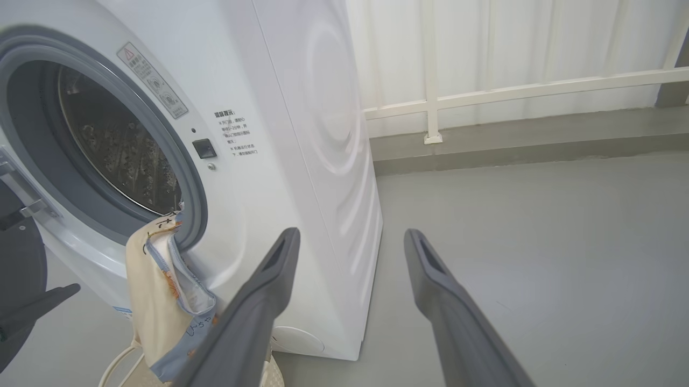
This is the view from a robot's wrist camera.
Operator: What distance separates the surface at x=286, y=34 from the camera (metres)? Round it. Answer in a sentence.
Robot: From where the picture was taken, the surface at x=286, y=34 is about 0.29 m away.
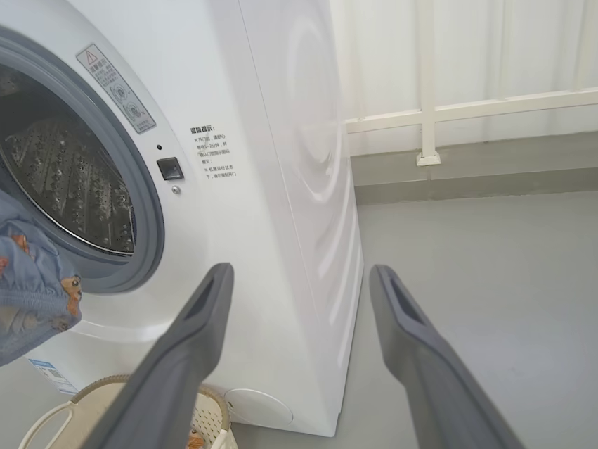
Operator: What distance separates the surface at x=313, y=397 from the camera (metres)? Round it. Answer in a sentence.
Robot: From where the picture was taken, the surface at x=313, y=397 is about 0.46 m away.
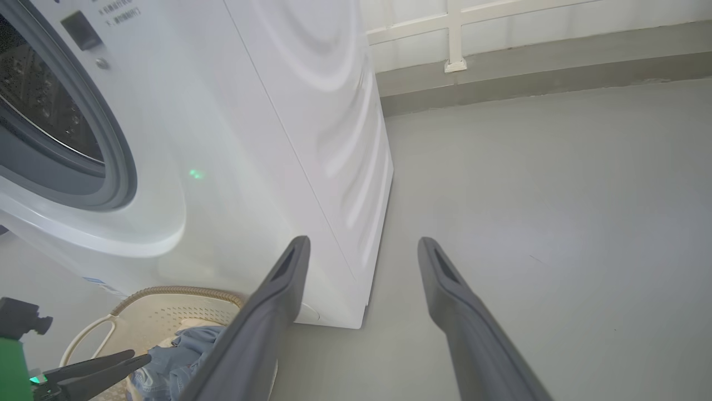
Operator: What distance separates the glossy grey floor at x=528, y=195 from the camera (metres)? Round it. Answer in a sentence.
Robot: From where the picture was taken, the glossy grey floor at x=528, y=195 is about 0.58 m away.
